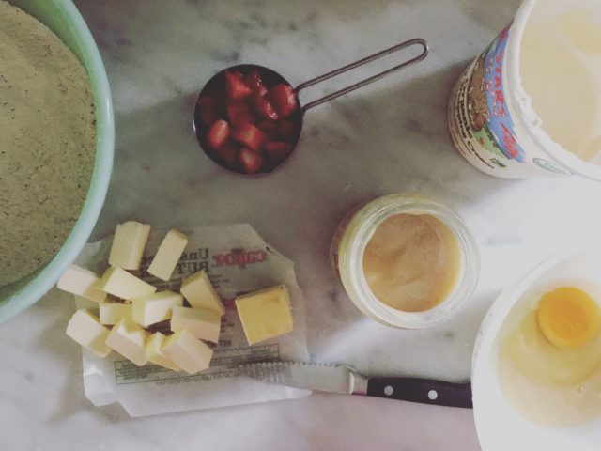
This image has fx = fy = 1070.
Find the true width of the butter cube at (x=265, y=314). I'd put it at 3.1 centimeters.
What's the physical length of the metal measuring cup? About 14.6 centimeters, I think.
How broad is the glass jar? About 7.5 centimeters, judging by the image.
